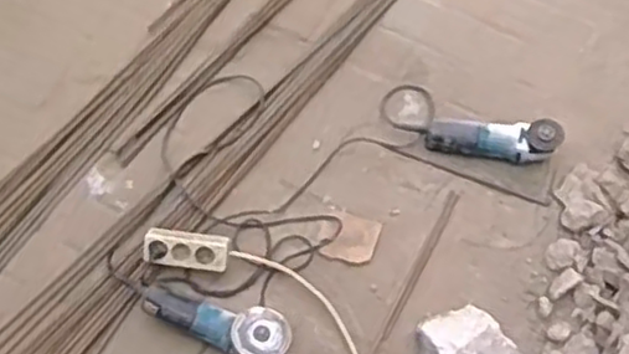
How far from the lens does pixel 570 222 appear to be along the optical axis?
5.217 ft

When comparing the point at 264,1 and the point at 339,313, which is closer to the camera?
the point at 339,313

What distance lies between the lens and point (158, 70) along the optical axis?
1.772 meters

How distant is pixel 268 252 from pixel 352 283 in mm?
174

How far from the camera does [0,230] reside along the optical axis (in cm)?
162.2

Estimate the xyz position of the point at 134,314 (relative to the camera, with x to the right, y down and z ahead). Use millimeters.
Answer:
(-337, 258, 1525)

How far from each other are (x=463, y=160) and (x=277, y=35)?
0.492 m

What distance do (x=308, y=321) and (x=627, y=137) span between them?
73.0cm

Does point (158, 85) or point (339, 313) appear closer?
point (339, 313)

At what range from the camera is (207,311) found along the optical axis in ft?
4.813

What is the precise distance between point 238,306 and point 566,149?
2.366 ft

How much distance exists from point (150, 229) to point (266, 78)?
1.377 feet

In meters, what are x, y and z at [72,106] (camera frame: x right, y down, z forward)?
(-0.514, -0.150, 1.743)

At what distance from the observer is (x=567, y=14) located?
1.827 meters

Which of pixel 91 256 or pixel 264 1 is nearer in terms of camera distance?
pixel 91 256

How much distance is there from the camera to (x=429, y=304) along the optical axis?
154.8 centimetres

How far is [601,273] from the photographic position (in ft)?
4.951

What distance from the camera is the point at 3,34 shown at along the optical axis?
188.0 cm

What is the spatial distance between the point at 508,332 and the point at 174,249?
638mm

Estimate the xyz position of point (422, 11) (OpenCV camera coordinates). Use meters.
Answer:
(0.239, -0.365, 1.845)

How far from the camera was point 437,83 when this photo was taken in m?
1.759
